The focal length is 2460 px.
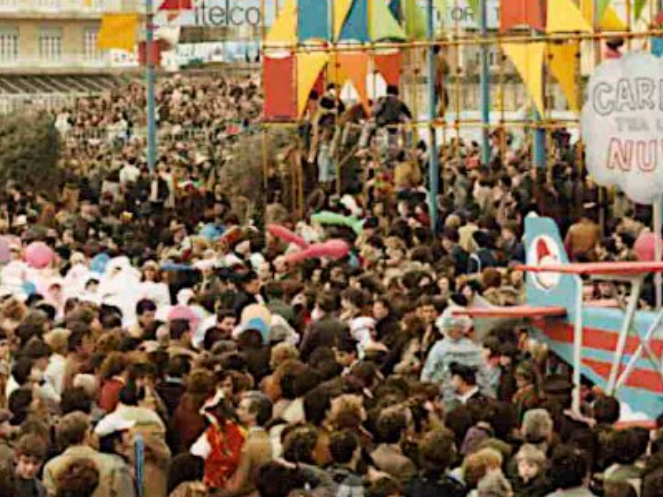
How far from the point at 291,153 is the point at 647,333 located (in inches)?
661

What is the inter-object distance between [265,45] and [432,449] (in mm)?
21155

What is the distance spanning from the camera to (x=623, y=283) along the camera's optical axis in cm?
1808

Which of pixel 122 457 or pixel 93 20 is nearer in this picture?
pixel 122 457

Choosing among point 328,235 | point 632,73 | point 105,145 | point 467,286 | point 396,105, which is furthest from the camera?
point 105,145

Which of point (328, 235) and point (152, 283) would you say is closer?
point (152, 283)

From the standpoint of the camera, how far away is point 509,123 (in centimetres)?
2728

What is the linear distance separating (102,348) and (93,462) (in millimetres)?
3703

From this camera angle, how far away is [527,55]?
26.6 meters

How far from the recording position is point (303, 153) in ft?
98.7

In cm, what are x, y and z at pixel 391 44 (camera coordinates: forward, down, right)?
(2874, -240, 70)

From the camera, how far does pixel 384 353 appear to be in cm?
1319

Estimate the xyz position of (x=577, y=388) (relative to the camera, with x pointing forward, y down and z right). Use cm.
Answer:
(1324, 75, 133)

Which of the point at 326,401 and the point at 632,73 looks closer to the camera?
the point at 326,401

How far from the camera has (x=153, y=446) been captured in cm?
1080

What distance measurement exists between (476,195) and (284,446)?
59.8ft

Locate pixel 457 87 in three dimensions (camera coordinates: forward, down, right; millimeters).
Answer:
(26454, -1740, 1361)

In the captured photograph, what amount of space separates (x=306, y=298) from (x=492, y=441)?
5721 mm

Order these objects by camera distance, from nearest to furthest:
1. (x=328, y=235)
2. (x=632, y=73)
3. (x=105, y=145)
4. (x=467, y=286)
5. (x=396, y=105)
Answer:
(x=632, y=73)
(x=467, y=286)
(x=328, y=235)
(x=396, y=105)
(x=105, y=145)

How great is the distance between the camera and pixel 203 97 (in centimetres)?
4187

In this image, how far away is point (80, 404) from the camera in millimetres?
11028

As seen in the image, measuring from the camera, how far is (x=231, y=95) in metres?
41.6

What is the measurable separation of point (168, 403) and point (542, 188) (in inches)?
544
